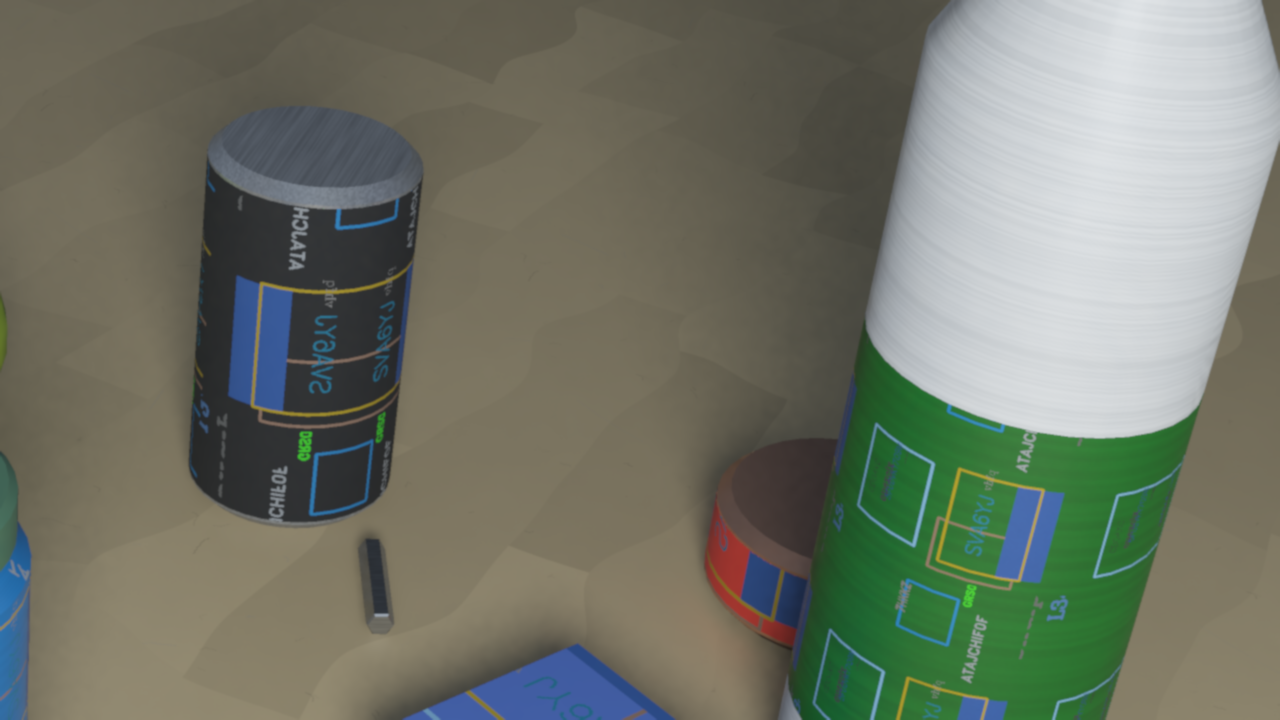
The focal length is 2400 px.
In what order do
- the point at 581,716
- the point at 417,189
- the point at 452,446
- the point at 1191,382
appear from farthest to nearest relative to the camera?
the point at 452,446 > the point at 417,189 > the point at 581,716 > the point at 1191,382

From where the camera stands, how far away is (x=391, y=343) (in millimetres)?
753

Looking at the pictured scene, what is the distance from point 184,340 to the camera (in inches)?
34.01

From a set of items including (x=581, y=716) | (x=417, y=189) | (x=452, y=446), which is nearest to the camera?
(x=581, y=716)

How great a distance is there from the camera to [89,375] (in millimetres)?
834

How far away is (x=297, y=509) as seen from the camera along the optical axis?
30.03 inches

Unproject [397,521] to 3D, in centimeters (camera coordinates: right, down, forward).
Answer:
(-7.9, 5.3, 78.3)

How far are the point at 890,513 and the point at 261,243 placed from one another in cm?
22.1

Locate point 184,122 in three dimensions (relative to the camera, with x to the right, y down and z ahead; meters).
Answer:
(-0.194, -0.101, 1.022)

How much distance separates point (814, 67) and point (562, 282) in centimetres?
28.5

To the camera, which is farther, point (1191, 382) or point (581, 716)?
point (581, 716)

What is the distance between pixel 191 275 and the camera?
90.6cm

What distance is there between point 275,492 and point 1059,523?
276 mm

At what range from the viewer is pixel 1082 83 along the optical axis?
0.54 meters

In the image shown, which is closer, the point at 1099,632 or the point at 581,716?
the point at 1099,632

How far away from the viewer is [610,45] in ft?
3.83

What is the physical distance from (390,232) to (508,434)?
13.3 cm

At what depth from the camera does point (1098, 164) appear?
54.4 centimetres

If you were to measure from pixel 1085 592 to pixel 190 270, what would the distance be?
1.396 ft

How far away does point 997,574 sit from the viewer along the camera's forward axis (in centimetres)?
59.9

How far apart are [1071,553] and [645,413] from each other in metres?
0.29

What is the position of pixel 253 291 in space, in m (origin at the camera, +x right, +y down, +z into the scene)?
(-0.117, -0.021, 0.727)

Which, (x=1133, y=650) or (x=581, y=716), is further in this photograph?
(x=1133, y=650)
